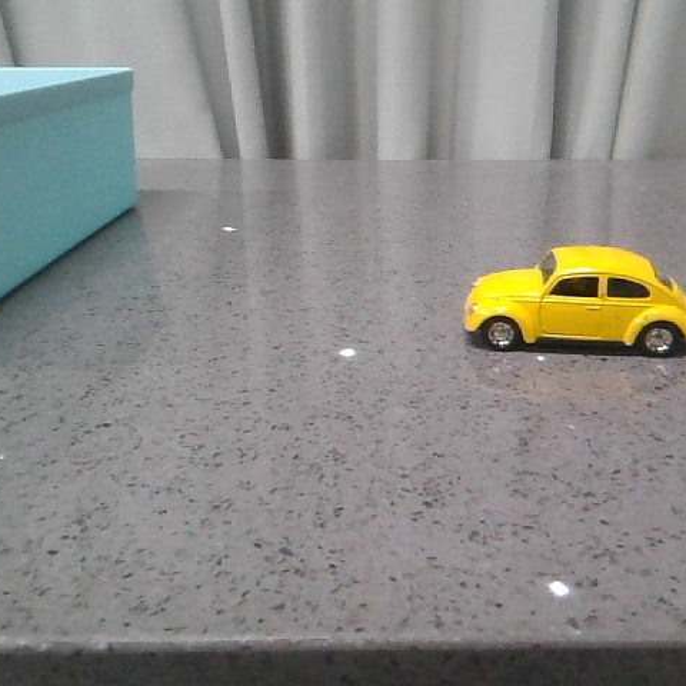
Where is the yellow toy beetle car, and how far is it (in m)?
(616, 295), 0.304 m
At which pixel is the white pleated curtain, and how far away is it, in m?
(216, 79), 0.791 m
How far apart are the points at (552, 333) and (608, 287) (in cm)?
3.1
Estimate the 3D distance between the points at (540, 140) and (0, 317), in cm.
55.2
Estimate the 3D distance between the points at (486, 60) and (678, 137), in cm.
23.3
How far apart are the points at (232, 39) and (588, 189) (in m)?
0.402
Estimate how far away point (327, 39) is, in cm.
74.1
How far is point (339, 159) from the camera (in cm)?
79.9
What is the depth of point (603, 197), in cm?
76.6
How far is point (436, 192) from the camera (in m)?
0.847
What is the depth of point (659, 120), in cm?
75.1
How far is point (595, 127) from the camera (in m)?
0.739
